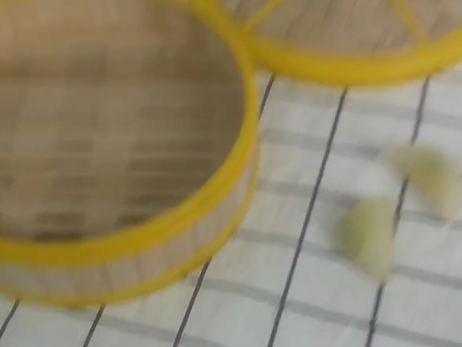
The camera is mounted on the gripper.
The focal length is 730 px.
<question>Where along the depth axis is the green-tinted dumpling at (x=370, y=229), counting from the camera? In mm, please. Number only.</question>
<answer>404</answer>
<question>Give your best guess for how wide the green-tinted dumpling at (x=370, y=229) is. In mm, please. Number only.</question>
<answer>34</answer>
